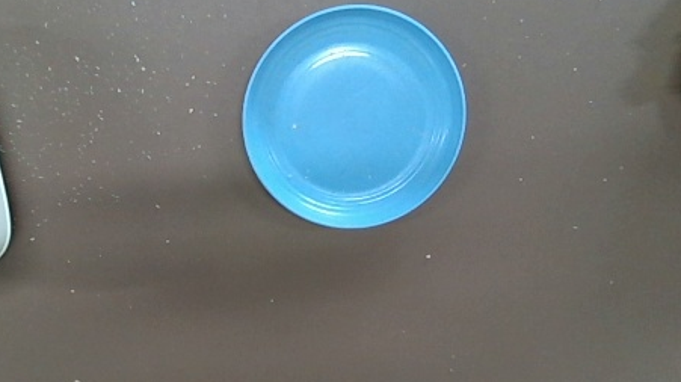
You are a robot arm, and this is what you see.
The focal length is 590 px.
43 cm wide hole, the blue plate pass or not Answer: Yes
Please tell me the depth of the blue plate as seen from the camera. Report lengths in centimetres. Answer: 52.9
